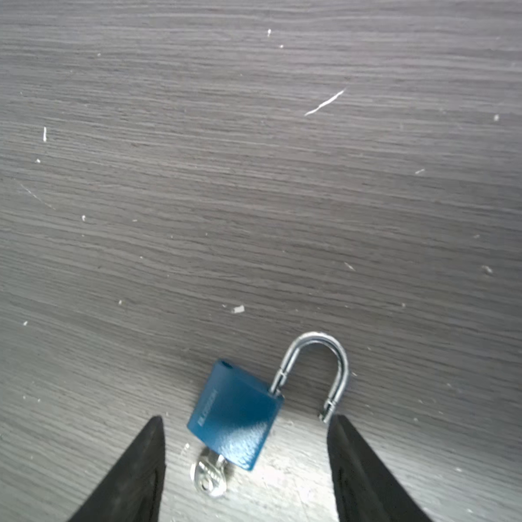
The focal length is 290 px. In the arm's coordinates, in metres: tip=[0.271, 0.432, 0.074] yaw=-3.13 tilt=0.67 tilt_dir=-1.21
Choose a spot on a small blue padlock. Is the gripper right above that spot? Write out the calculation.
Small blue padlock: at (237, 408)
Spot straight below the gripper: (271, 393)
Offset right in the image ≈ -0.016 m
Offset up in the image ≈ -0.007 m
Image right, in the arm's axes = (cos(yaw), sin(yaw)) = (cos(-3.13), sin(-3.13)) = (-1.000, -0.012)
Image up, in the arm's axes = (-sin(yaw), cos(yaw)) = (0.012, -1.000)
Move = offset right × image right + offset up × image up = -0.016 × (-1.000, -0.012) + (-0.007) × (0.012, -1.000) = (0.016, 0.007) m
New position = tip + move = (0.271, 0.432) + (0.016, 0.007) = (0.287, 0.439) m
Length of the move = √(0.016² + 0.007²) = 0.017 m
Lined up (within 0.02 m)? 0.017 < 0.02, so yes
